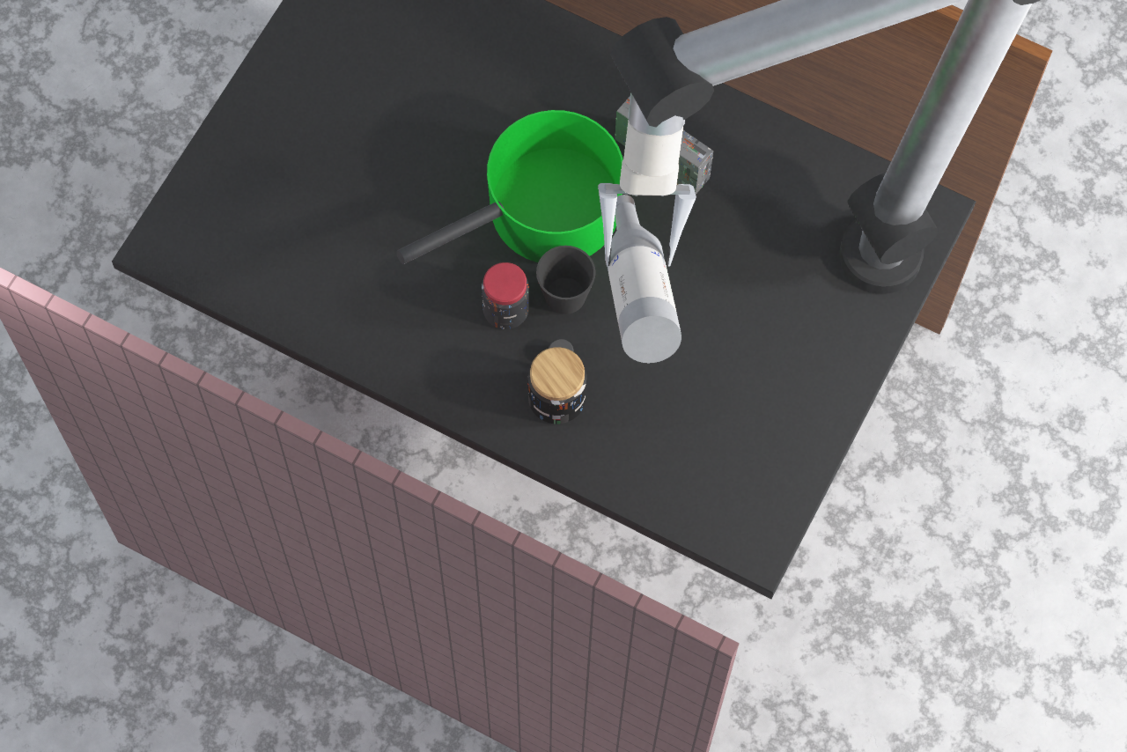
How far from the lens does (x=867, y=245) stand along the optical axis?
3.56 metres

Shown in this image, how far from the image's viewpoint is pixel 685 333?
359.3cm

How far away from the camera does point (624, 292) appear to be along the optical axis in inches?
123.65

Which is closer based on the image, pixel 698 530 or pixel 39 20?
pixel 698 530

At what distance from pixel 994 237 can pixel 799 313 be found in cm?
105.2

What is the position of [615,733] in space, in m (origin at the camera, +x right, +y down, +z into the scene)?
(0.079, 0.539, 3.698)

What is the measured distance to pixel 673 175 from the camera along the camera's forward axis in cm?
311.5

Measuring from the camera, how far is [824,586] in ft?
14.08

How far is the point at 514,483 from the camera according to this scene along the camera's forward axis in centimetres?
435.6

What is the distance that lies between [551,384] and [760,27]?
69.9 cm

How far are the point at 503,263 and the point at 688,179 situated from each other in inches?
12.89

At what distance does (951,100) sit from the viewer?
315.6 centimetres

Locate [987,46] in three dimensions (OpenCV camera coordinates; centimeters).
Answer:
(52.4, -40.8, 303.1)

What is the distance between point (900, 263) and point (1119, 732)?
42.62 inches

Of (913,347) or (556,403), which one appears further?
(913,347)

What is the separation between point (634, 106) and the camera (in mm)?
3049

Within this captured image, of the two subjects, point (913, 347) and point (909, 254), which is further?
point (913, 347)
